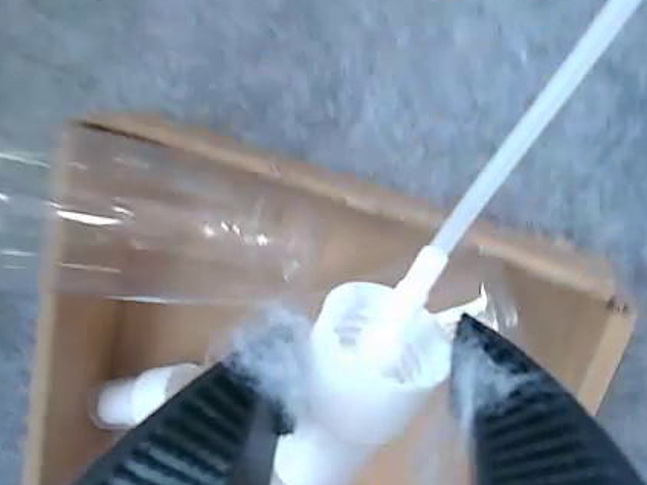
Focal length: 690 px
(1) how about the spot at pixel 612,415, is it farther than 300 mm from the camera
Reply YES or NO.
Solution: NO
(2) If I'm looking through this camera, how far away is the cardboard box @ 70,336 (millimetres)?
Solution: 221 mm from the camera.
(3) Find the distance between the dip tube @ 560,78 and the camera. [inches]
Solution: The camera is 7 in from the dip tube @ 560,78.
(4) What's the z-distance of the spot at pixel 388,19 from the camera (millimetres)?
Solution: 190 mm.
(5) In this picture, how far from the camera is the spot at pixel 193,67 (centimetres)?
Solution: About 21 cm from the camera.
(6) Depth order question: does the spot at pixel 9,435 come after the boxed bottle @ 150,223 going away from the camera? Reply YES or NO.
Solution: YES
